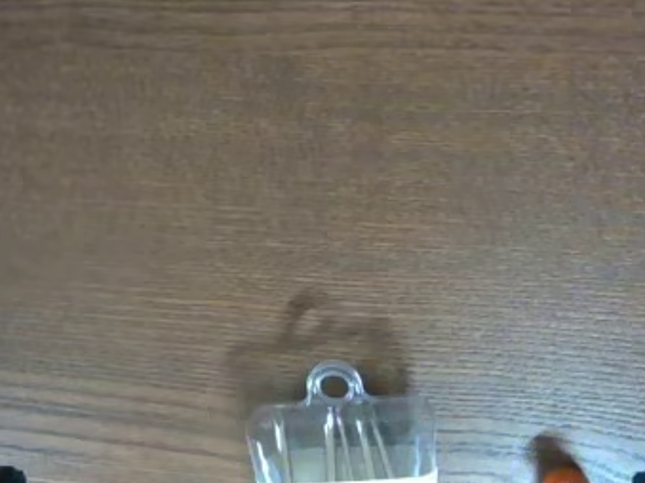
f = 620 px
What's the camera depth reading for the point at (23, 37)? Somewhere near 24.7 cm.
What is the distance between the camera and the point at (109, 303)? Somewhere near 25.5 cm.
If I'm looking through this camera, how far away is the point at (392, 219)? I'd say 24.2 cm.
